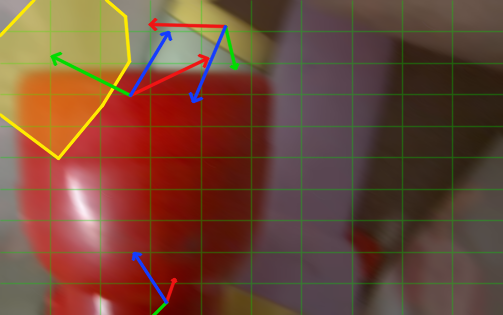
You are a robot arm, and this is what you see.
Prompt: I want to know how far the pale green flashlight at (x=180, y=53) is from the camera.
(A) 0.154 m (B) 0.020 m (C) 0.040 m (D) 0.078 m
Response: (A) 0.154 m

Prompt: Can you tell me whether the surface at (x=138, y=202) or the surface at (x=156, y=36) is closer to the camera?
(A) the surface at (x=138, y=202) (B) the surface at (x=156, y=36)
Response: (A) the surface at (x=138, y=202)

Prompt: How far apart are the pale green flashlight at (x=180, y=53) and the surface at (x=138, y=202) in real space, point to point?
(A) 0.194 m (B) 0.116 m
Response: (B) 0.116 m

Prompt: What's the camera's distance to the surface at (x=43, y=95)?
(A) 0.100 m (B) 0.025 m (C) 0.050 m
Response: (C) 0.050 m

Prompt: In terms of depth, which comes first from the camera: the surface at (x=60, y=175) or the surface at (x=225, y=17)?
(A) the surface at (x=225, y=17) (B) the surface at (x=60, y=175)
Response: (B) the surface at (x=60, y=175)

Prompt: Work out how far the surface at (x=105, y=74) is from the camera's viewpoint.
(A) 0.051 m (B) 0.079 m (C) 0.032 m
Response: (A) 0.051 m

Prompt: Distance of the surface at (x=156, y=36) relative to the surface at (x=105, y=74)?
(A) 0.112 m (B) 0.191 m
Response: (A) 0.112 m

